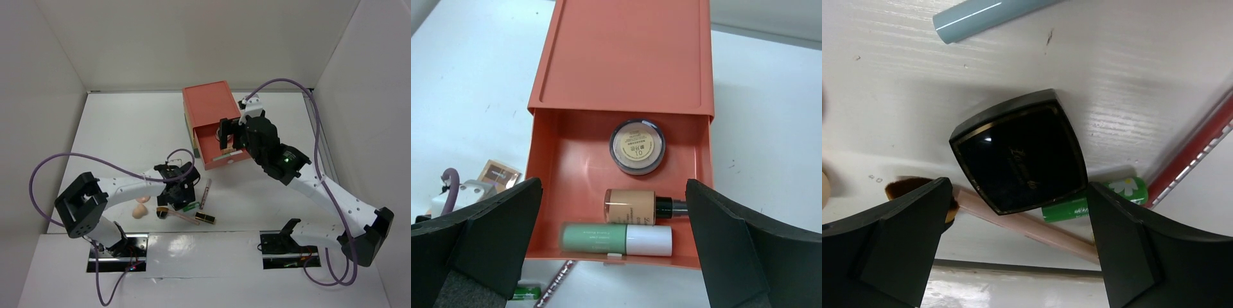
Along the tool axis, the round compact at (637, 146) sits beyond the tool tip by 103 millimeters.
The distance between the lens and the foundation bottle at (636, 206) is 254 millimeters.
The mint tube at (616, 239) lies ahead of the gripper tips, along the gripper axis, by 14 millimeters.
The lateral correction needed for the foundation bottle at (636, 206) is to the right.
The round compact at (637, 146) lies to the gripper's right.
